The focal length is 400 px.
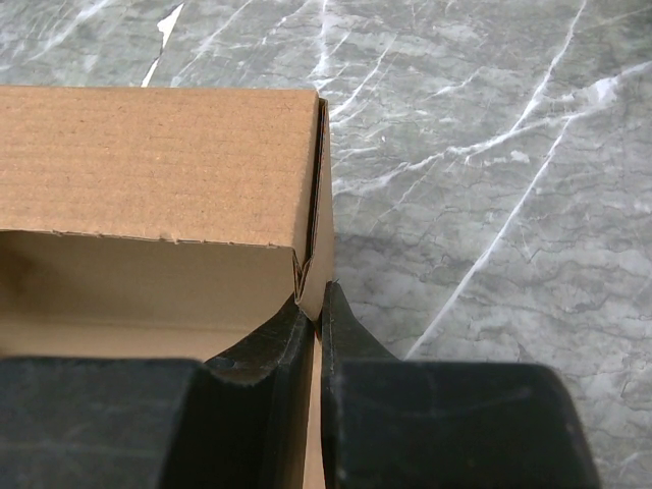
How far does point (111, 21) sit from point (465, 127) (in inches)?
8.17

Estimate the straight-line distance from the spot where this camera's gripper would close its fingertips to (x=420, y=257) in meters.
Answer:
0.058

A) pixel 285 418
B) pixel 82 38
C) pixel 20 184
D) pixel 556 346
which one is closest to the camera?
pixel 285 418

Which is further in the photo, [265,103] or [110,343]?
[110,343]

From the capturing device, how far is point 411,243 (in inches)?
7.32

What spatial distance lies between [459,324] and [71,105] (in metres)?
0.159

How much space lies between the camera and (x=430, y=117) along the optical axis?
0.654 ft

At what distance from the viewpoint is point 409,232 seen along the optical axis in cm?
18.7

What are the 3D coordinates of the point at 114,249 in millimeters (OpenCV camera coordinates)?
(-104, 3, 189)

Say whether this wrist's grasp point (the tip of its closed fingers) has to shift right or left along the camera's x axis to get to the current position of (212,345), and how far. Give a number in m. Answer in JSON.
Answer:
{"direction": "left", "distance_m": 0.049}

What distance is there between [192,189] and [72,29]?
219mm

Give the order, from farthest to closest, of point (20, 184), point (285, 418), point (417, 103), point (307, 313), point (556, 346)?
point (417, 103), point (556, 346), point (307, 313), point (20, 184), point (285, 418)

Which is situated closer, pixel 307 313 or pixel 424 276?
pixel 307 313

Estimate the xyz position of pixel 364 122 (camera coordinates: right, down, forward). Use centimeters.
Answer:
(1.6, -6.0, 20.2)

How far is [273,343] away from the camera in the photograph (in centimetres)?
8.7

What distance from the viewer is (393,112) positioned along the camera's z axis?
0.202m

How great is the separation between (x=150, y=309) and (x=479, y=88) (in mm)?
193

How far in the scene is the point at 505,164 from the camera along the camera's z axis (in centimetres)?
19.1

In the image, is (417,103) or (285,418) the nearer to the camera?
(285,418)

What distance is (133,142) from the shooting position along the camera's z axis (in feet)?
0.298

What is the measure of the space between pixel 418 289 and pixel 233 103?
118mm

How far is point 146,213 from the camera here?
82 millimetres

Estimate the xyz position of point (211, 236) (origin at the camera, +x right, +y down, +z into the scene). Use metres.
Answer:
(-0.024, -0.001, 0.080)

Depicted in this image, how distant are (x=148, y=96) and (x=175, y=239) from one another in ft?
0.136

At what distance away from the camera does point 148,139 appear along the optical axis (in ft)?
0.300

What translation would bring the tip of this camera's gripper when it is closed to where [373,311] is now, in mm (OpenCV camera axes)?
(23, 12, 31)

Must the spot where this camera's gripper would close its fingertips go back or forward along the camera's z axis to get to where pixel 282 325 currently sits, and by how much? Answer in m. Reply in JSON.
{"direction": "back", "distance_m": 0.049}
